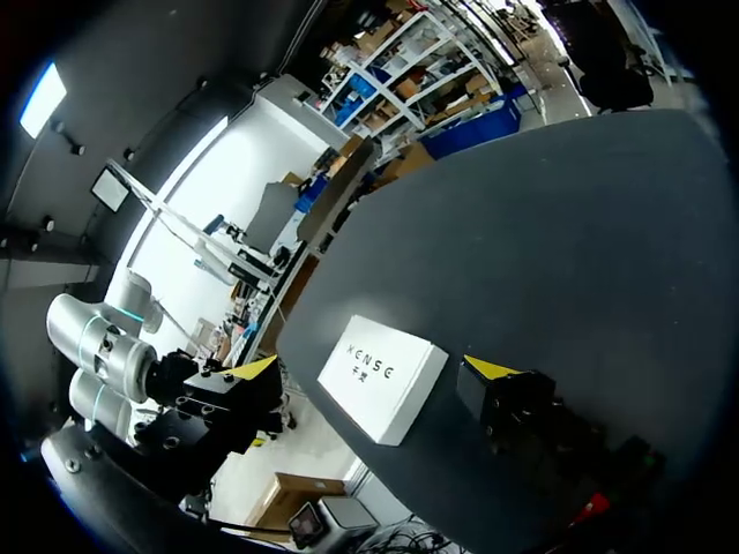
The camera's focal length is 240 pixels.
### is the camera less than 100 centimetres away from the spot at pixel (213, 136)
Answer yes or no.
No

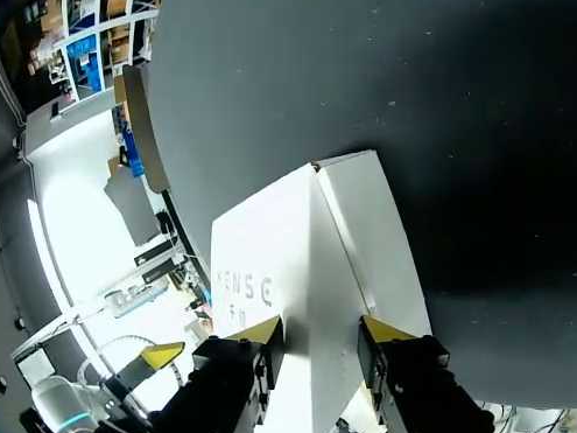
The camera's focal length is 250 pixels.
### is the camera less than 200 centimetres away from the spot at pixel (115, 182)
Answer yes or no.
No

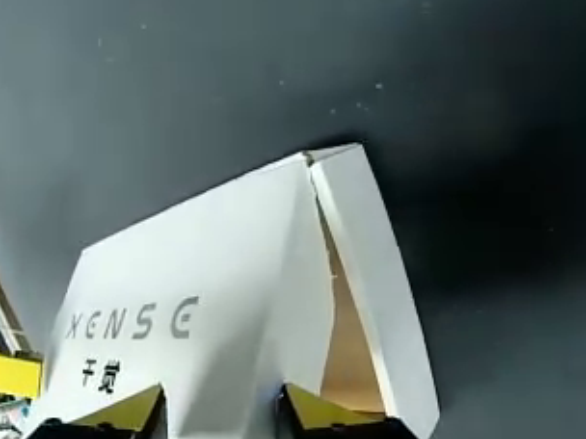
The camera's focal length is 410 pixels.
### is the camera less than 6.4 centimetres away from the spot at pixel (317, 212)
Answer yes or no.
No

